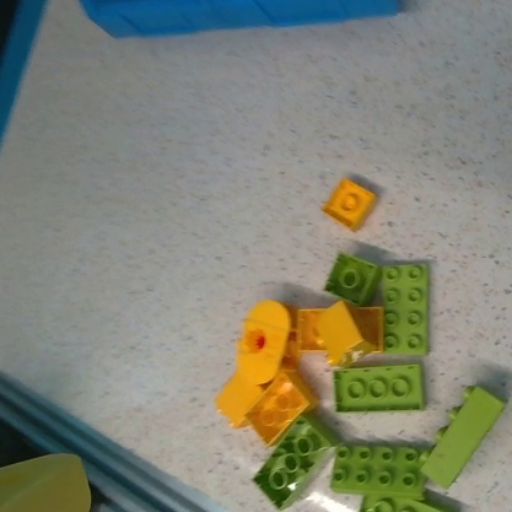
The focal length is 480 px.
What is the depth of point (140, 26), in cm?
45.9
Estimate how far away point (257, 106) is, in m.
0.429
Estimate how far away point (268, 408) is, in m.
0.363
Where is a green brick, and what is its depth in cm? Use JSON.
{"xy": [367, 387], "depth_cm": 33.7}
